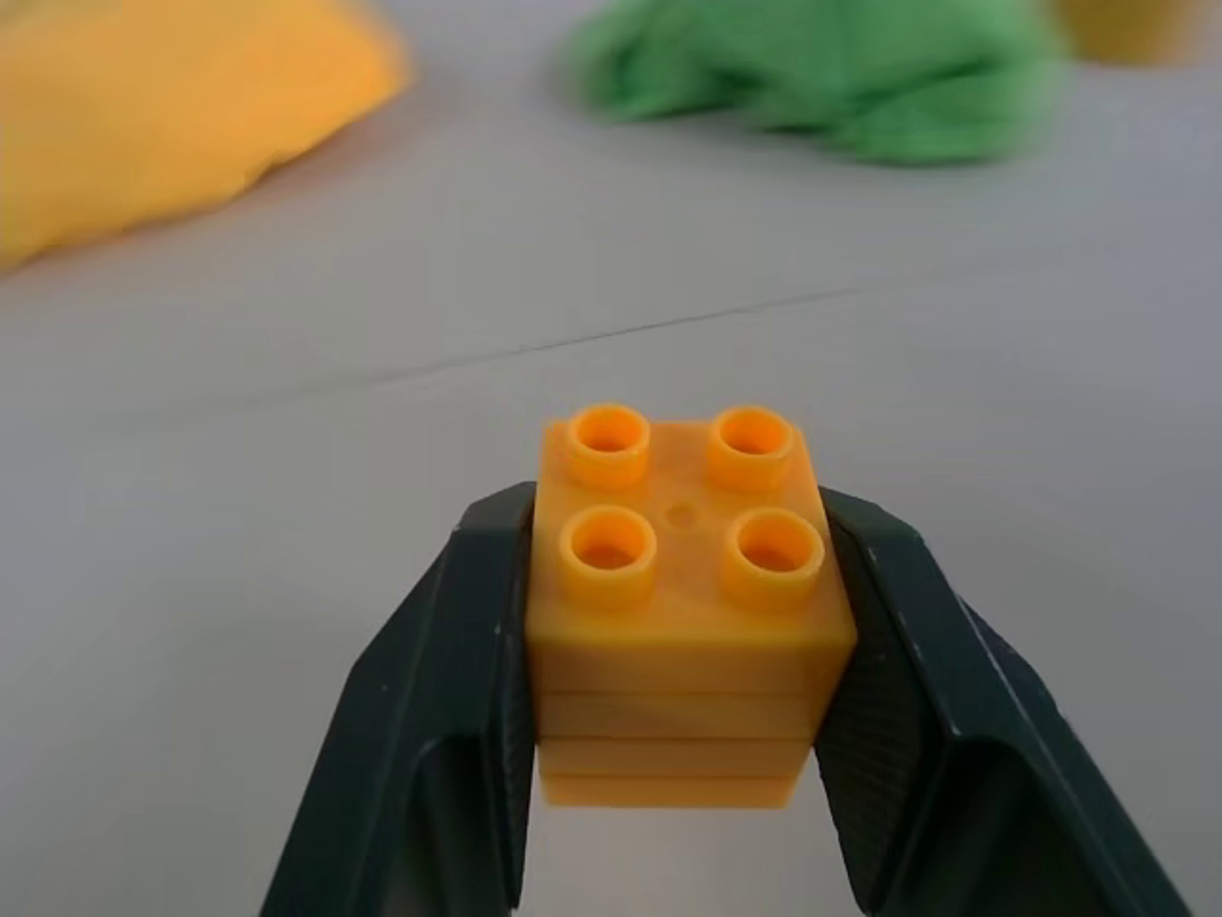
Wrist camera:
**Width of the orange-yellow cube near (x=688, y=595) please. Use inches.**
Approx. 1.2 in.

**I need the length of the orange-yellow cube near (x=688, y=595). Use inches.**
Approx. 1.8 in.

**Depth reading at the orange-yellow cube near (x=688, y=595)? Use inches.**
Approx. 2.9 in.

